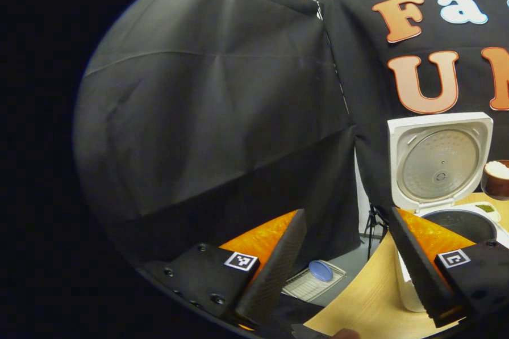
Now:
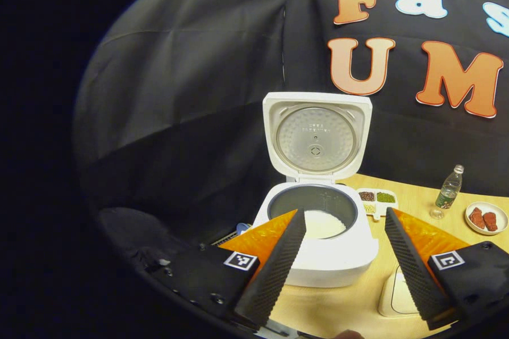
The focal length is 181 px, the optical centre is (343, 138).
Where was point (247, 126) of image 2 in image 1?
[325, 161]
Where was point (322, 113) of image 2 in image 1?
[450, 136]
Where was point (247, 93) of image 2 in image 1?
[319, 128]
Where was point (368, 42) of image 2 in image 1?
[432, 58]
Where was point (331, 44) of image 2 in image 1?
[391, 64]
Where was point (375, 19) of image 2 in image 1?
[428, 32]
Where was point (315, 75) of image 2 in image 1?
[378, 101]
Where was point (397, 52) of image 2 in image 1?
[461, 63]
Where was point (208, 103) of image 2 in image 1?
[282, 141]
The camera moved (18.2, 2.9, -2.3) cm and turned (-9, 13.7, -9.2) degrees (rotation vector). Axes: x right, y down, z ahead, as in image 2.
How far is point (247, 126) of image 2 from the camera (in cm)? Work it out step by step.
Match in image 1: (325, 161)
Lens distortion: too large to triangulate
Depth: about 78.4 cm
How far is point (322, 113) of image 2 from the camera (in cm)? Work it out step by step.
Match in image 1: (450, 136)
Lens distortion: too large to triangulate
Depth: about 37.8 cm
